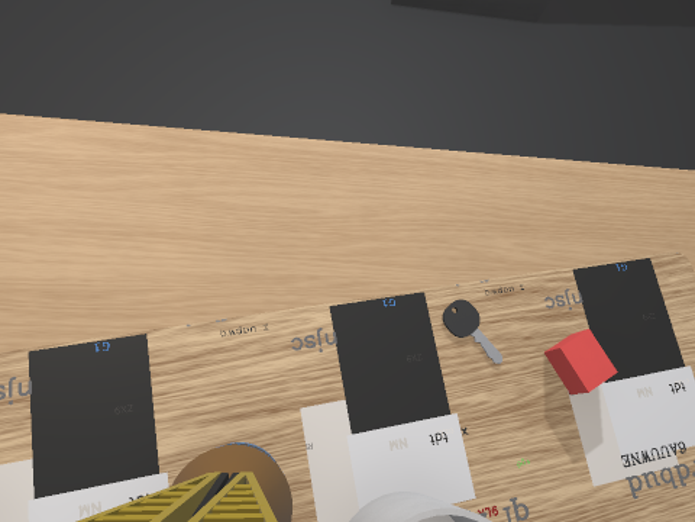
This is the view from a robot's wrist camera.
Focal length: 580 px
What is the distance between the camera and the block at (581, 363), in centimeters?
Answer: Around 36.9 cm.
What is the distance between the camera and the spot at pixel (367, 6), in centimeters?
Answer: Around 147.1 cm.
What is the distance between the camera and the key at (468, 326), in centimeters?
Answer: Around 38.6 cm.
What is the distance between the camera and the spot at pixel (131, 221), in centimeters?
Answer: Around 37.6 cm.
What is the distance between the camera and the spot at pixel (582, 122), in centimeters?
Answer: Around 147.0 cm.
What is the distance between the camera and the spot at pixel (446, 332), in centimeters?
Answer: Around 38.6 cm.
